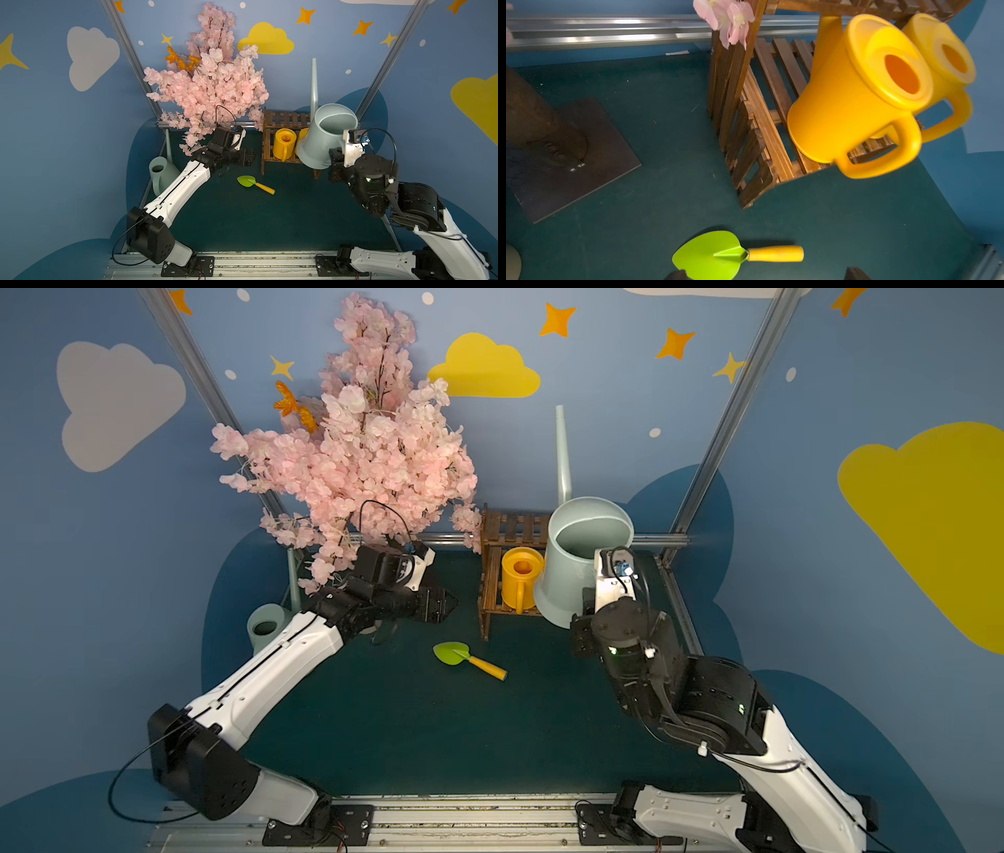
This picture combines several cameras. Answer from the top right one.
### To center the gripper on the dark base plate at (554, 160), go left or right? Answer in a sentence.
For the dark base plate at (554, 160), it's left.

### After going 81 mm forward, am I still short of the dark base plate at (554, 160)? Write 1 for yes and 0 for no.
1

